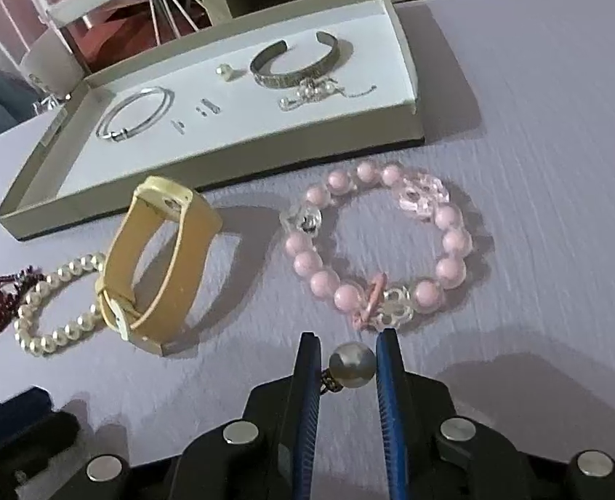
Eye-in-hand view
In camera coordinates, point (239, 12) has a depth of 63.9 centimeters.
In camera coordinates, point (372, 140) has a depth of 21.8 centimeters.
In camera coordinates, point (177, 262) has a depth of 18.5 centimeters.
In camera coordinates, point (524, 440) has a depth of 12.4 centimeters.
In camera coordinates, point (528, 17) has a depth of 27.8 centimeters.
